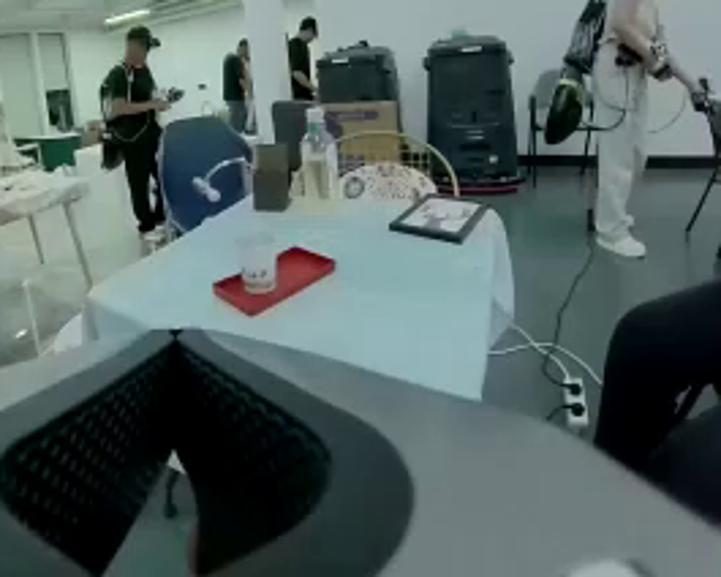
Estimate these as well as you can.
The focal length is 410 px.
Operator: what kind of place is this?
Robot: It's a large indoor room with white walls, where several people are standing around in the background.
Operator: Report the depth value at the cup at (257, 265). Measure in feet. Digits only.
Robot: 2.1
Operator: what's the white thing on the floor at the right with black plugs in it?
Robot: It's a power strip.
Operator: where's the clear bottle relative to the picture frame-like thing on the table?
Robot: to its left, further back
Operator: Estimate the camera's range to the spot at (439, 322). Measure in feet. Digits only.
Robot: 2.0
